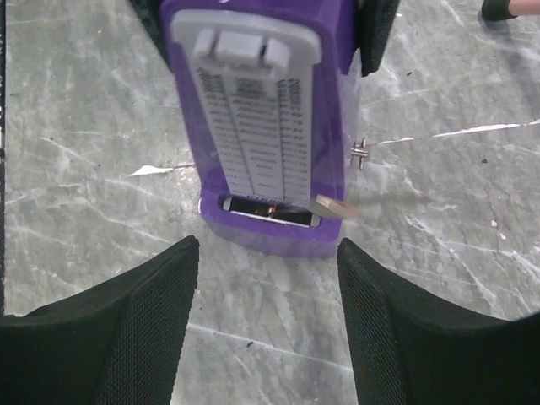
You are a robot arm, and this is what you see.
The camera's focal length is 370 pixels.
(1) The small metal pin at column 361, row 155 — depth?
Solution: Looks like 26.7cm.
(2) By how much, and which way, is the small metal pin at column 361, row 155 off to the side of the gripper?
Solution: Just about 6.5cm to the right.
